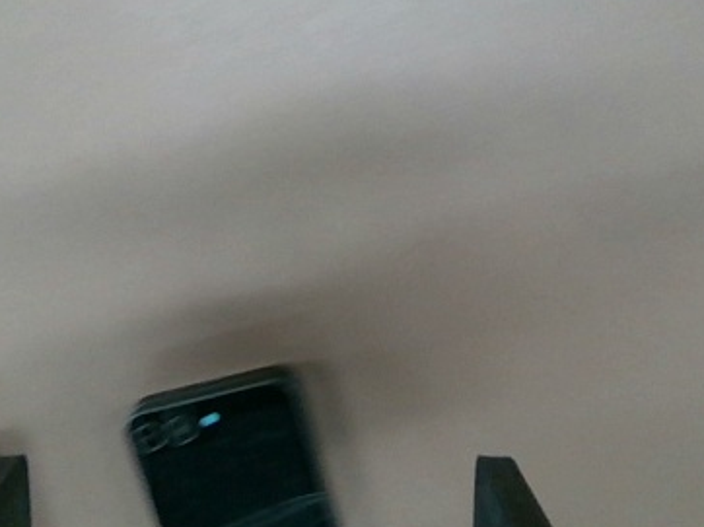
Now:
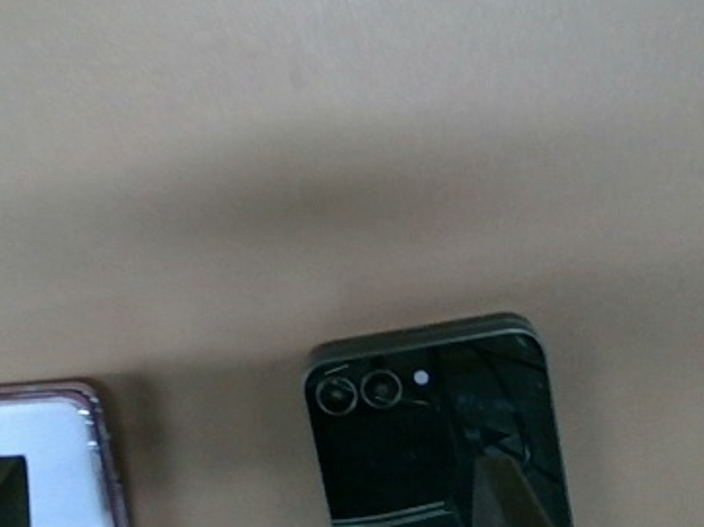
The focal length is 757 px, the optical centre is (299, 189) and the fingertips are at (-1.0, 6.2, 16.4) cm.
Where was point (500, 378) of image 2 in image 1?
[267, 414]
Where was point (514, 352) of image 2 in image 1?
[275, 396]
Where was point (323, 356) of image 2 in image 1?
[140, 409]
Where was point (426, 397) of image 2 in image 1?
[216, 433]
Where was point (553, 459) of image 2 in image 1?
[315, 470]
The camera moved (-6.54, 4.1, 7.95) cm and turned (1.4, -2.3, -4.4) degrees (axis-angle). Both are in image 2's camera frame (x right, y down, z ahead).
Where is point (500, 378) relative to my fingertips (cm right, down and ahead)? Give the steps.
In image 1: (267, 414)
Lens distortion: small
Corrected for the turn = (267, 414) rotated by (-1.4, 2.3, 4.4) degrees = (279, 432)
Disparity in x = 279 - 500 = -221 px
Pixels from centre = 279 - 299 = -20 px
Depth = (focal length * move right - pixels from centre * move ahead) / disparity = (757 * (-6.54) - (-20) * 7.95) / (-221) = (-4950.78 - (-159)) / (-221) = -4791.78 / (-221) = 21.7 cm
Right of the camera = (x - centre x) * depth / focal length = (500 - 299) * 21.7 / 757 = 5.8 cm
Down from the camera = (y - centre y) * depth / focal length = (378 - 189) * 21.7 / 757 = 5.4 cm
Offset = (right, down, depth) - fingertips = (5.8, 5.4, 21.7) - (-1.0, 6.2, 16.4) = (6.8, -0.8, 5.3) cm
Between the fingers? no
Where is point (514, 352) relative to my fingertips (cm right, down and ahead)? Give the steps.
In image 1: (275, 396)
Lens distortion: small
Corrected for the turn = (275, 396) rotated by (-1.4, 2.3, 4.4) degrees = (289, 415)
Disparity in x = 289 - 514 = -225 px
Pixels from centre = 289 - 299 = -10 px
Depth = (focal length * move right - pixels from centre * move ahead) / disparity = (757 * (-6.54) - (-10) * 7.95) / (-225) = (-4950.78 - (-79.5)) / (-225) = -4871.28 / (-225) = 21.7 cm
Right of the camera = (x - centre x) * depth / focal length = (514 - 299) * 21.7 / 757 = 6.2 cm
Down from the camera = (y - centre y) * depth / focal length = (352 - 189) * 21.7 / 757 = 4.7 cm
Offset = (right, down, depth) - fingertips = (6.2, 4.7, 21.7) - (-1.0, 6.2, 16.4) = (7.2, -1.5, 5.3) cm
Between the fingers? no
